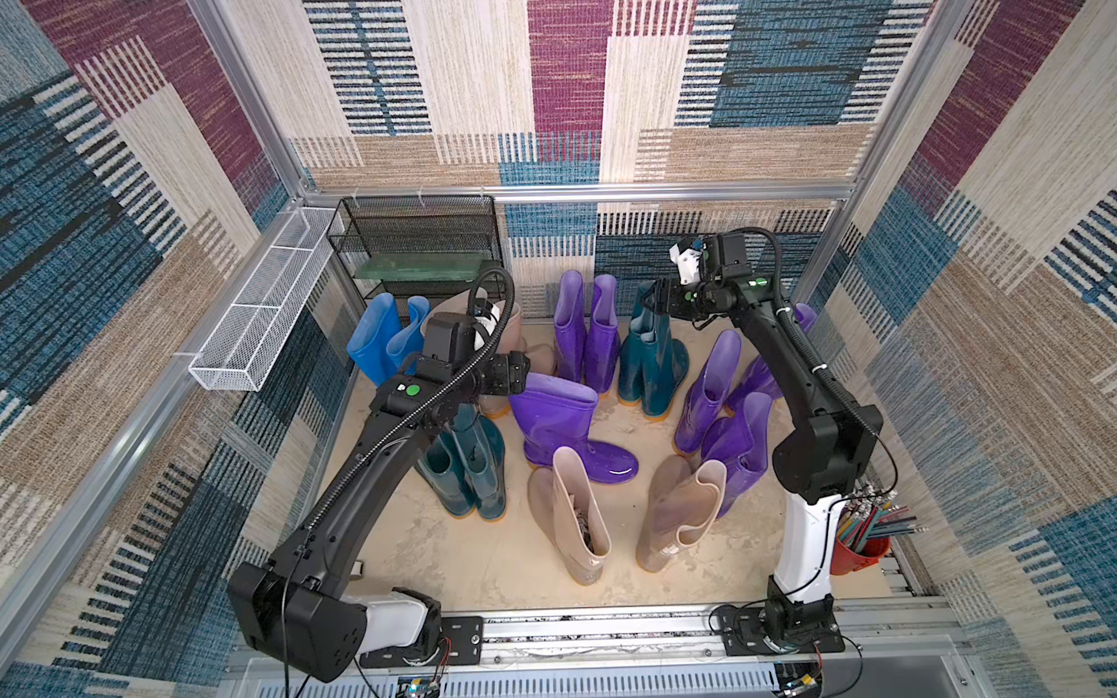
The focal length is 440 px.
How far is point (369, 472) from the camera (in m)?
0.46
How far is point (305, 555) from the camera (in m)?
0.41
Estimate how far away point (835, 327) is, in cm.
108.2
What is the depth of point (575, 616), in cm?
78.3
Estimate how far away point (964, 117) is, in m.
0.72
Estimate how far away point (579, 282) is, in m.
0.94
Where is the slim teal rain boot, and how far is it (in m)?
(445, 472), 0.664 m
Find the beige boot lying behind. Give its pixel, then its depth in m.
(696, 495), 0.654 m
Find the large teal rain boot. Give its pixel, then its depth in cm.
(485, 469), 66.4 cm
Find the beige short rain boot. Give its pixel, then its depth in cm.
(562, 492), 63.9 cm
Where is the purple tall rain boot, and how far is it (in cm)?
(571, 328), 86.4 cm
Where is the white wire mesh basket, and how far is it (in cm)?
(234, 350), 71.7 cm
